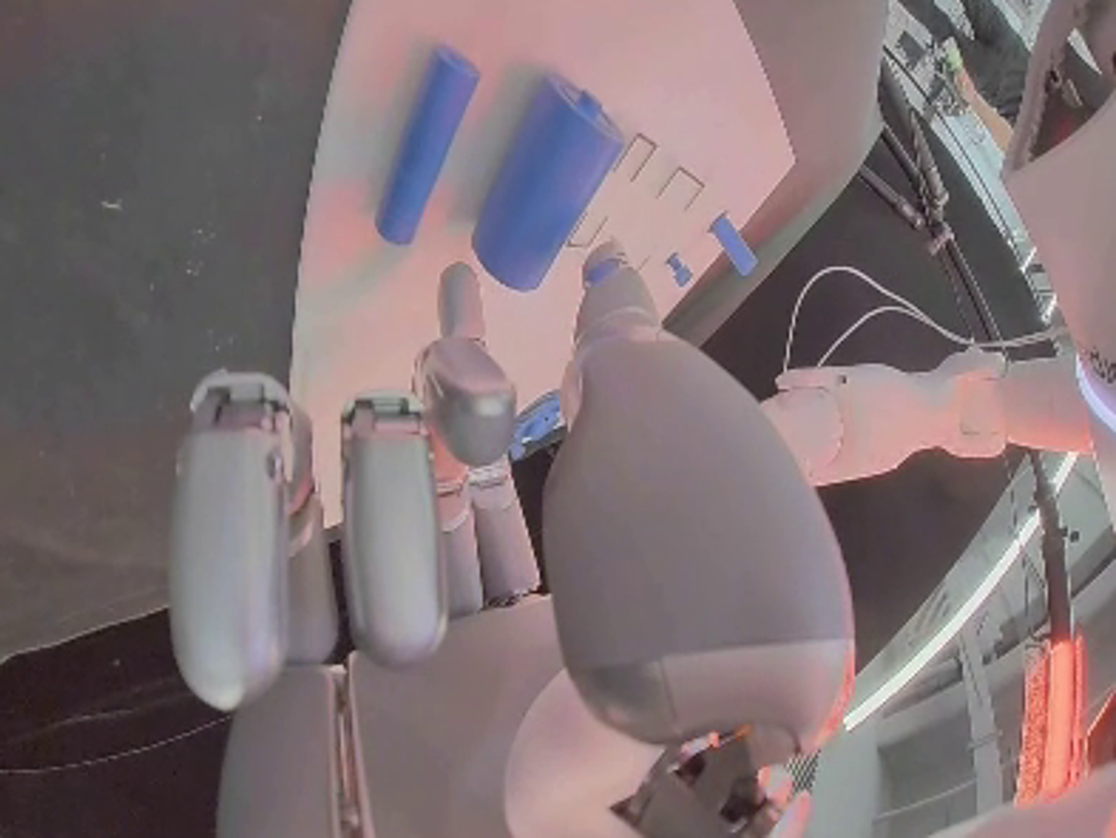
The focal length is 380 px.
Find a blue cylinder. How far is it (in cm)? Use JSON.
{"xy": [560, 151], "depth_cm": 10.9}
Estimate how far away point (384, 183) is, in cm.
11.1
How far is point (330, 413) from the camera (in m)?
0.180
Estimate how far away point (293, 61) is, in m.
0.071
